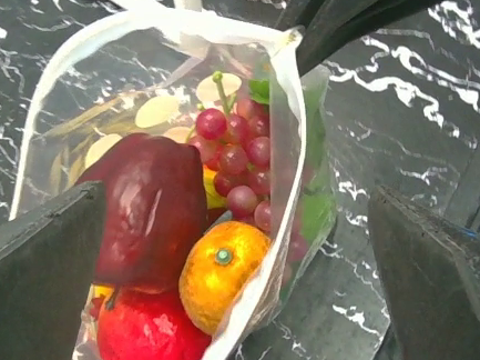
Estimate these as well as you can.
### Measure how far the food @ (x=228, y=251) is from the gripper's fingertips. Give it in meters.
0.081 meters

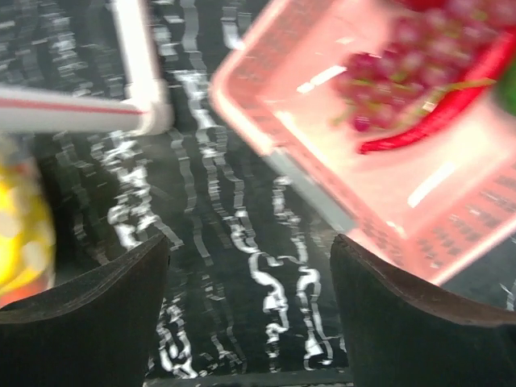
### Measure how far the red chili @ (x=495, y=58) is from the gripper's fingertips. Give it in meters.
0.227 meters

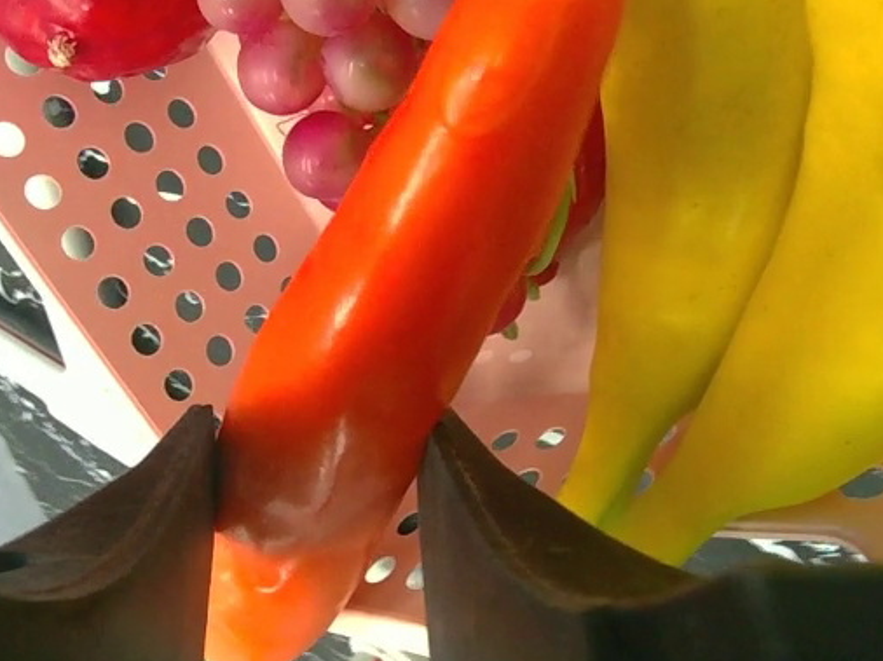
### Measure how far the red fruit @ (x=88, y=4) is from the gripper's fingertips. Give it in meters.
0.094 meters

